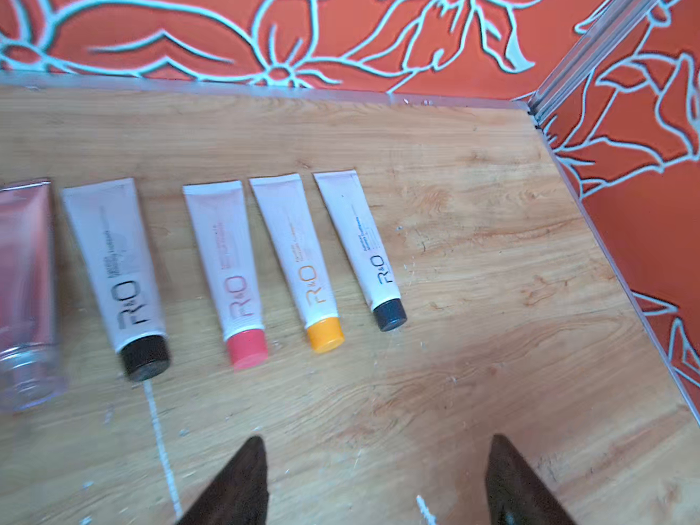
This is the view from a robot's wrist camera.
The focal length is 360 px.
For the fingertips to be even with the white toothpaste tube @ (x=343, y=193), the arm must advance 300 millimetres.
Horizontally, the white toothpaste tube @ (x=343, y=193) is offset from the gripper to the left.
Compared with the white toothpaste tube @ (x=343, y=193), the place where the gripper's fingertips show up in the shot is lower.
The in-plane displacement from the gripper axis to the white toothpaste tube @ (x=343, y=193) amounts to 30 millimetres left and 29 millimetres down.
